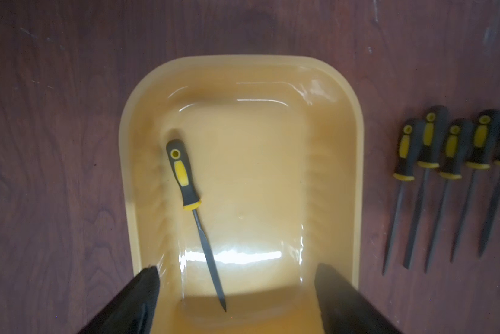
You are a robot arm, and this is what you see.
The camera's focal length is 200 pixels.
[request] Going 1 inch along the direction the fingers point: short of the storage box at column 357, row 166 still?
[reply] yep
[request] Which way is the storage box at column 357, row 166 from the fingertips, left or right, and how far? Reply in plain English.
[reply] Seen from the wrist camera, the storage box at column 357, row 166 is offset from the fingertips by 3.4 inches right.
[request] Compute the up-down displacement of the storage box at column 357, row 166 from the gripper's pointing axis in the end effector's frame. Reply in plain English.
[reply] From the hand camera's perspective, the storage box at column 357, row 166 is offset from the gripper centerline by 0.6 inches up.
